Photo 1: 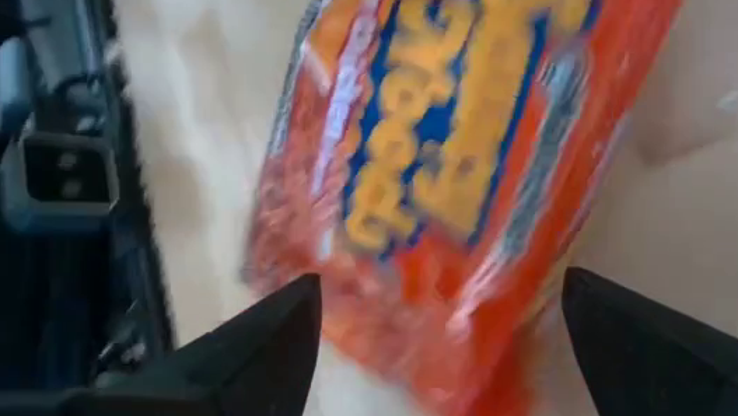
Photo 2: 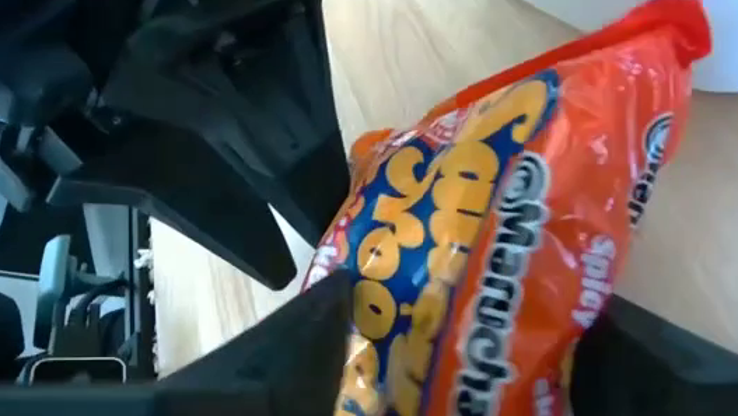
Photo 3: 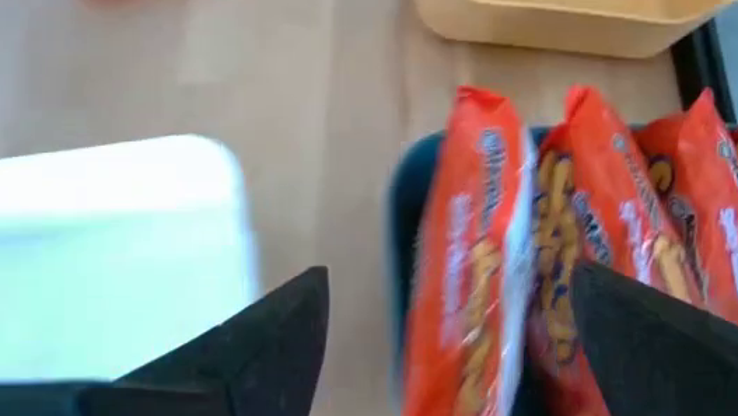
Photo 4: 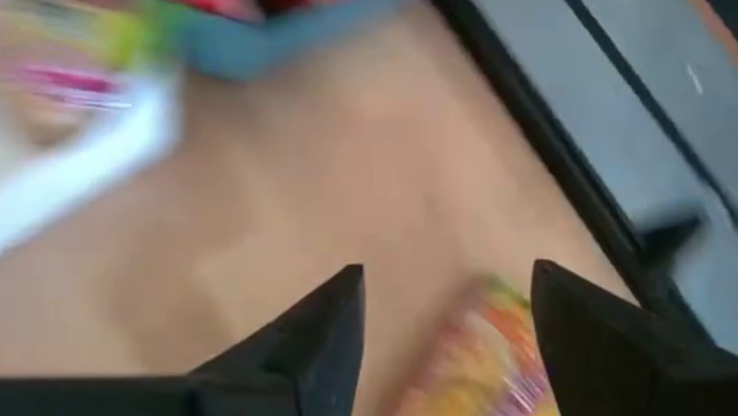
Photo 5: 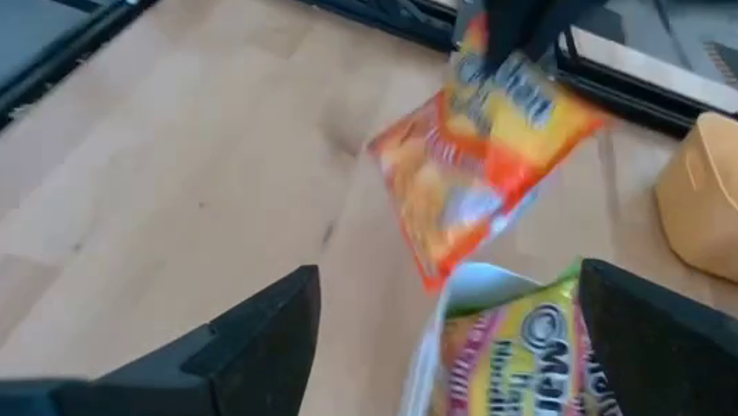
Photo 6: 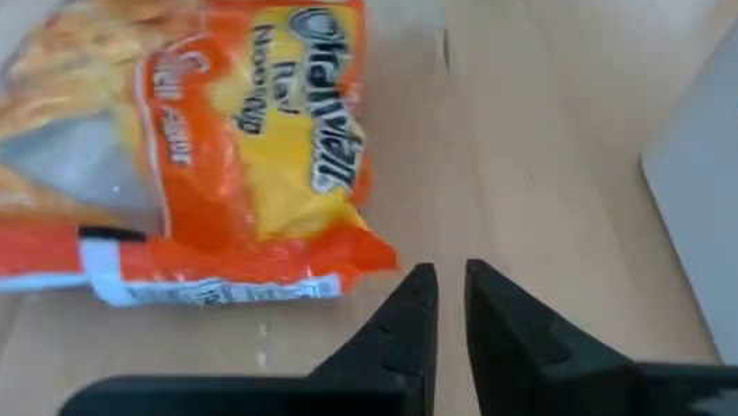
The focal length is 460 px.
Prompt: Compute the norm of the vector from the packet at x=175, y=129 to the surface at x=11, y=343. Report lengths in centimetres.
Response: 6.9 cm

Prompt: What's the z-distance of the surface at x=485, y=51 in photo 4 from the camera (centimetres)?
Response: 33.7 cm

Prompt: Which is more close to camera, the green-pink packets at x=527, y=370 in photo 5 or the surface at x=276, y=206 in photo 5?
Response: The green-pink packets at x=527, y=370 in photo 5

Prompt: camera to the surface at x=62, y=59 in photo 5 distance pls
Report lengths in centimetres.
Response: 36.8 cm

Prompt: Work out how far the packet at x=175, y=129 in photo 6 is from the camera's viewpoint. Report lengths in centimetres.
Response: 13.6 cm

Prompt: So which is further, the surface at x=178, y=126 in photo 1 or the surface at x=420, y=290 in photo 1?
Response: The surface at x=178, y=126 in photo 1

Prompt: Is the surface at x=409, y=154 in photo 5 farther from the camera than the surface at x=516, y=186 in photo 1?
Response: Yes

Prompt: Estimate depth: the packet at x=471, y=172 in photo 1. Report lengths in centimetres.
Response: 11.1 cm

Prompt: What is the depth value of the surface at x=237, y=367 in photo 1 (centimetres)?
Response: 6.1 cm

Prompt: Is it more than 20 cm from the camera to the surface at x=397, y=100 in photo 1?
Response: No

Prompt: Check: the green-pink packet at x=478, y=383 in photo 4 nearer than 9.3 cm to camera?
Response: No

